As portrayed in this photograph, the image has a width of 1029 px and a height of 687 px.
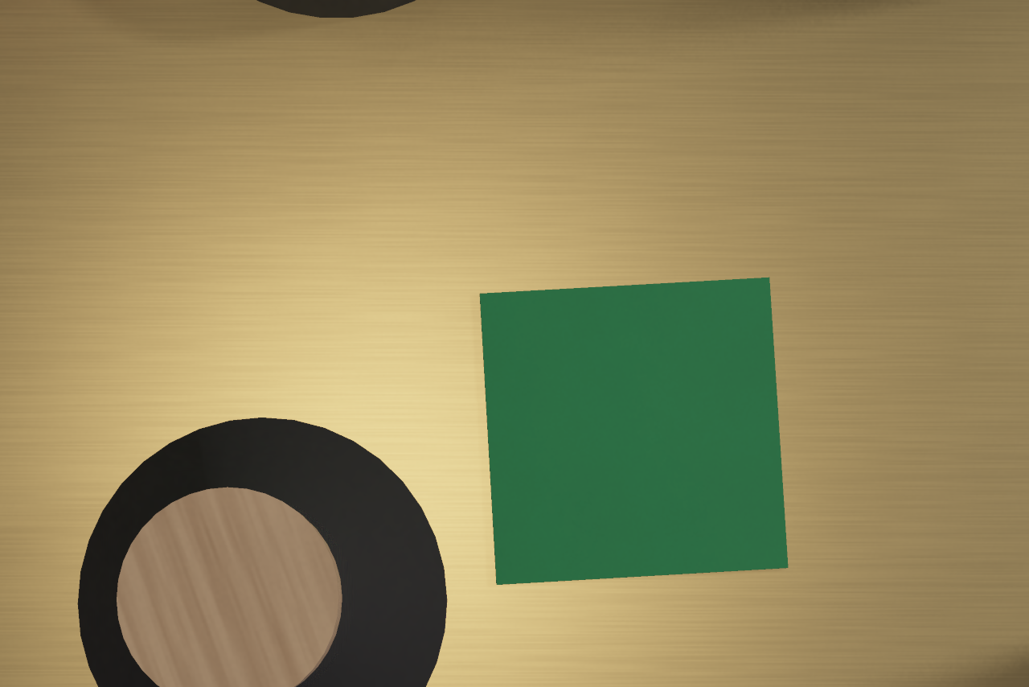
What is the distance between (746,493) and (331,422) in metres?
0.086

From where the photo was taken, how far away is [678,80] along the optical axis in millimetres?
698

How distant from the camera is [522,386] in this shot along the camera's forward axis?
0.690 meters

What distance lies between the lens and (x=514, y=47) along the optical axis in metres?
0.698

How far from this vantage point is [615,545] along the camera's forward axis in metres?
0.688

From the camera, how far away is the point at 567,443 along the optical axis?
0.690 meters

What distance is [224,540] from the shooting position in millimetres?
458

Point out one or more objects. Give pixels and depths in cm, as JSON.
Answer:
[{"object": "tile", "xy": [633, 430], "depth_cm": 69.0}]

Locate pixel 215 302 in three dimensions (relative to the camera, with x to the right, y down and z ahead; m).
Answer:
(-0.061, -0.008, 0.692)

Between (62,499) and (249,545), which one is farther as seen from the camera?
(62,499)

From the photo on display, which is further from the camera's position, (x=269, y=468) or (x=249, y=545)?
(x=269, y=468)

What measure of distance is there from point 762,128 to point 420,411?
0.091 meters

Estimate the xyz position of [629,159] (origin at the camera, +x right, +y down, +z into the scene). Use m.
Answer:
(0.024, -0.038, 0.697)

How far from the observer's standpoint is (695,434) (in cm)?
69.0

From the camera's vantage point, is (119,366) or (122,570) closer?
(122,570)

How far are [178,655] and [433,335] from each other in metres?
0.242

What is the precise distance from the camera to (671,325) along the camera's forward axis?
0.692 m

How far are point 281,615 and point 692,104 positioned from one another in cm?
26.4
